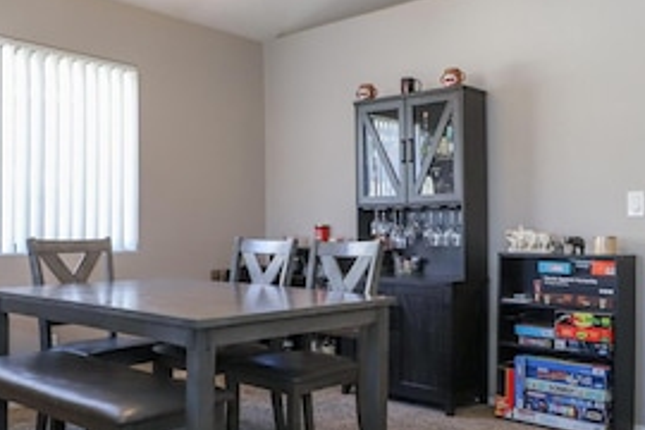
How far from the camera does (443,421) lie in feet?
11.7

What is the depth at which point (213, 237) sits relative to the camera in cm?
512

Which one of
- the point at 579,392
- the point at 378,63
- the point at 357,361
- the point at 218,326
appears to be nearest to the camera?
the point at 218,326

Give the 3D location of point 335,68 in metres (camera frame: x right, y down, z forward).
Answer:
(0.10, -1.07, 4.98)

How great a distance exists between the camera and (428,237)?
424 cm

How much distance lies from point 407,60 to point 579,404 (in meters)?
2.40

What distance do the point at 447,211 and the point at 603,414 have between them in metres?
1.47

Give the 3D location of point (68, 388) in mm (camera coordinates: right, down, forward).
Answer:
(-863, 593, 2317)

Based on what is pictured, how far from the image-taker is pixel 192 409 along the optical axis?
210 cm

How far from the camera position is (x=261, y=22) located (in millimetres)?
5182

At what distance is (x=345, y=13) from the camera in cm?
516

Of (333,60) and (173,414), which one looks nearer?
(173,414)

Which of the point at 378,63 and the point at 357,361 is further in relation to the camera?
the point at 378,63

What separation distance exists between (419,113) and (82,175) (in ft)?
7.19

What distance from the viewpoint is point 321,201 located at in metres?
5.08

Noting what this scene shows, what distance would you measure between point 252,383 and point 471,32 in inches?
104

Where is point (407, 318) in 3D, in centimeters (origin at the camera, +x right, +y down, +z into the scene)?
(50, 62, 395)

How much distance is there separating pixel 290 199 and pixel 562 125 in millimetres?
2241

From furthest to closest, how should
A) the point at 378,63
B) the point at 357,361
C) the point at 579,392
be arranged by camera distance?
the point at 378,63, the point at 579,392, the point at 357,361

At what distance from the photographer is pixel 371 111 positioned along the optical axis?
442 centimetres

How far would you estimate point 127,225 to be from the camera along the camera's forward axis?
4.67m

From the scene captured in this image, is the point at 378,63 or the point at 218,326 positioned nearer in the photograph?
the point at 218,326

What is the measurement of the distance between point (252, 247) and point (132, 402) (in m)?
1.58
